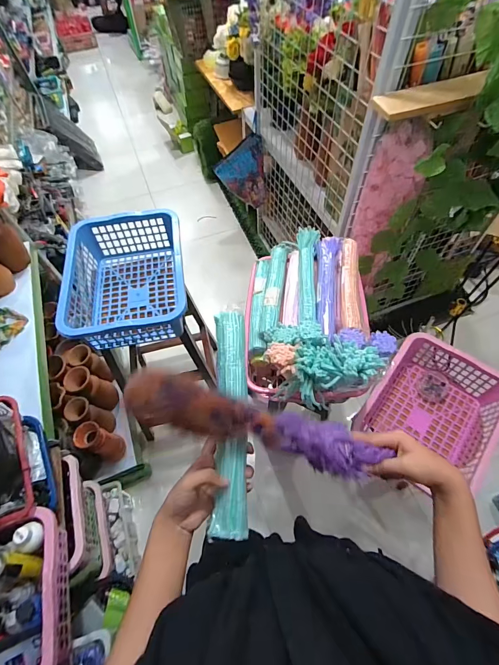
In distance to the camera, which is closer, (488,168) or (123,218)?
(488,168)

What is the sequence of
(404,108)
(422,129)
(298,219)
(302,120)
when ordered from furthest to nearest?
(298,219), (302,120), (422,129), (404,108)

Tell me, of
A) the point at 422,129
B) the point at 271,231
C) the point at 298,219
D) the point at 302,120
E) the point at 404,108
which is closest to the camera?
the point at 404,108

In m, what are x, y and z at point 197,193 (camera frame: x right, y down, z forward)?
(-0.383, -1.021, 2.453)

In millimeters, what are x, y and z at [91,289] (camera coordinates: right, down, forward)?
(-487, -134, 1029)

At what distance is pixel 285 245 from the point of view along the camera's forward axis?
987 millimetres

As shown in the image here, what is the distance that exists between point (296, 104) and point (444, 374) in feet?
3.57

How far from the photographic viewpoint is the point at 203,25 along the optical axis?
6.174ft

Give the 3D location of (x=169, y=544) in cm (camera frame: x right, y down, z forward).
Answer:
(-10.0, 26.6, 41.8)

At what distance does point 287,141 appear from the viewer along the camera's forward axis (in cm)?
140.4

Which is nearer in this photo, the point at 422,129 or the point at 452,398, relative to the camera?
the point at 422,129

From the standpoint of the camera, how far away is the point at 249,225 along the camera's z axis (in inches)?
87.78

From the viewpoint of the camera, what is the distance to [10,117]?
198.9cm

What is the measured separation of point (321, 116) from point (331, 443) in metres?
1.10

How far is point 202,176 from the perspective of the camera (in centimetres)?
260.0

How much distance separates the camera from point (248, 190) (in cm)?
174.1

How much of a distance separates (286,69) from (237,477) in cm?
139.2

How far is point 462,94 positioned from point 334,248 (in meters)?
0.41

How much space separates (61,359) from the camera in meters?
1.33

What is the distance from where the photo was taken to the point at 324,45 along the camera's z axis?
987 millimetres

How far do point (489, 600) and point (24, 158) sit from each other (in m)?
2.46

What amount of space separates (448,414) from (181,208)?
81.31 inches

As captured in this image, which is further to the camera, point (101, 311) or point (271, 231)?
point (271, 231)
